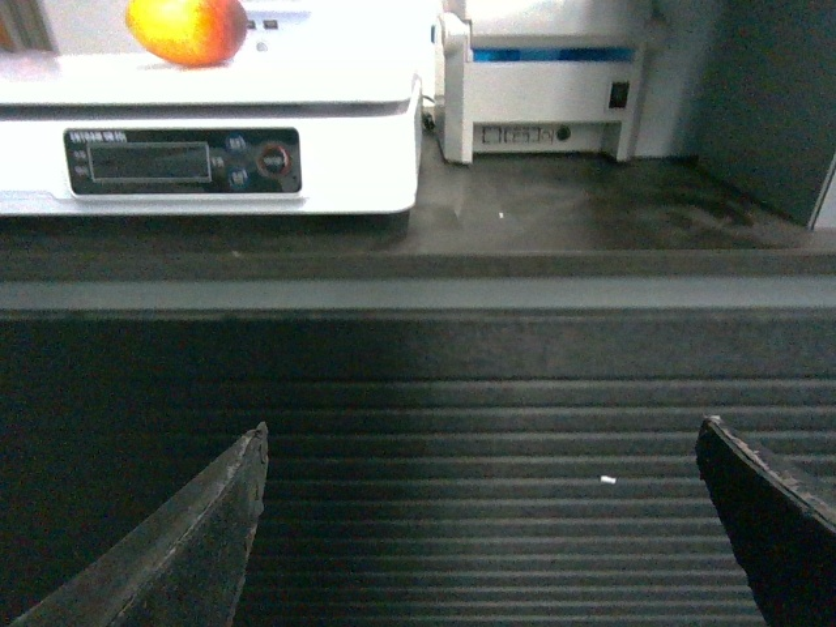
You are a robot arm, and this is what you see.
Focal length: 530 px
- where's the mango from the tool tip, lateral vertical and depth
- 17.3 cm to the left, 6.4 cm up, 32.0 cm forward
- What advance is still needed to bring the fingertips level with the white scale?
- 22.1 cm
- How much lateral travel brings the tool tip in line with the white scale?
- 13.3 cm to the left
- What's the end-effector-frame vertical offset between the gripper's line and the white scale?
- 1.2 cm up
